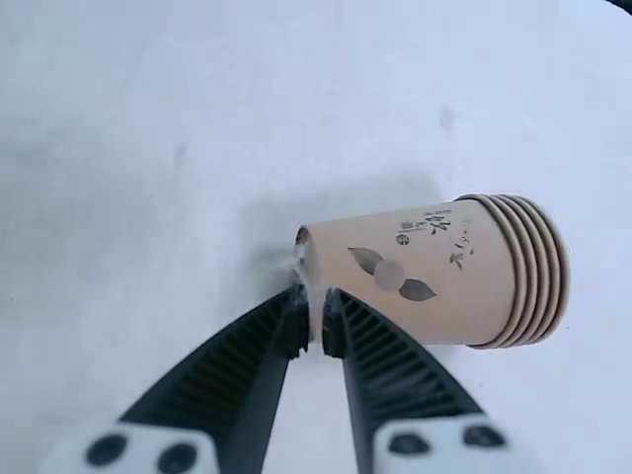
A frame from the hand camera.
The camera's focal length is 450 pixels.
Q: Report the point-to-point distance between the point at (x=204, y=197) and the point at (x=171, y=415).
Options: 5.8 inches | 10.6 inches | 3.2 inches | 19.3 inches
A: 5.8 inches
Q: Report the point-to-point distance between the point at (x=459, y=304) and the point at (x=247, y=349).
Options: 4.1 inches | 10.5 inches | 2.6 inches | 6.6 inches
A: 4.1 inches
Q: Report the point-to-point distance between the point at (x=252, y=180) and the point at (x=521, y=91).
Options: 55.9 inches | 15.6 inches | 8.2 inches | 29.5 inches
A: 8.2 inches
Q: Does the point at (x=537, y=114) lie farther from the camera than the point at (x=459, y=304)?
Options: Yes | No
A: Yes
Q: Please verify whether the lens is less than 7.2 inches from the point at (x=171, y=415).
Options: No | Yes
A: Yes
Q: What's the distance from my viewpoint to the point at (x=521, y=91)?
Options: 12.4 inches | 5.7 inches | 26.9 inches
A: 12.4 inches
